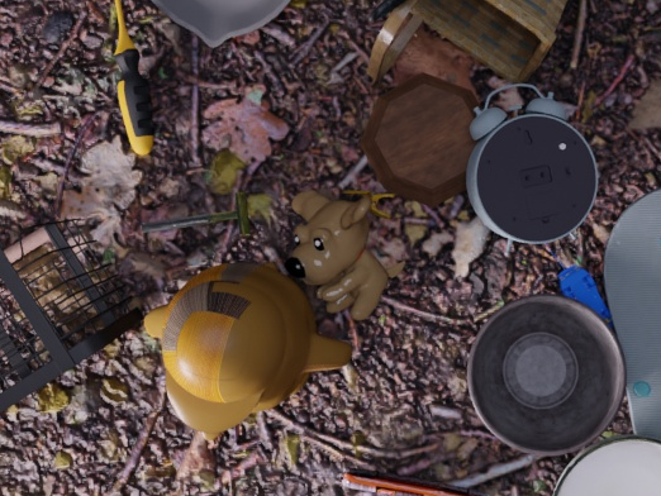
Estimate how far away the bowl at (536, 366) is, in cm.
109.0
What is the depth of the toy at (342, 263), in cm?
109.9
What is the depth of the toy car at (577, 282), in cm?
113.0
